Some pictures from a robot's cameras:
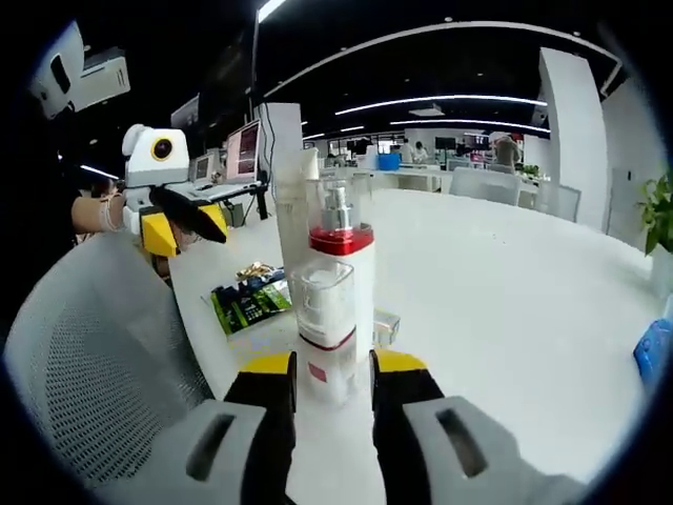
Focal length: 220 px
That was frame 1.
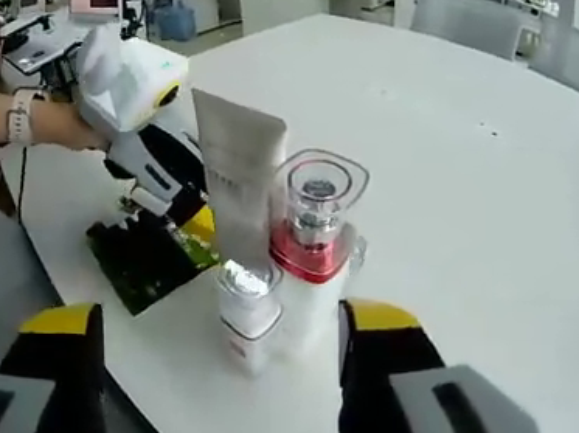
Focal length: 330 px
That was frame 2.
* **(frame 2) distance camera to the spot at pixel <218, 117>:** 149 millimeters
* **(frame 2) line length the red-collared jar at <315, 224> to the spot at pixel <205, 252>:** 188 millimeters
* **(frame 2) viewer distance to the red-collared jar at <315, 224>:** 146 millimeters
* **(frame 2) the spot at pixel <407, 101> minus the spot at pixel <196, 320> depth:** 283 millimeters
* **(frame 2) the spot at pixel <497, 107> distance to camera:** 547 millimeters
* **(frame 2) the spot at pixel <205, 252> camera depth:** 307 millimeters
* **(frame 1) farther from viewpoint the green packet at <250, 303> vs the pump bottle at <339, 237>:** The green packet
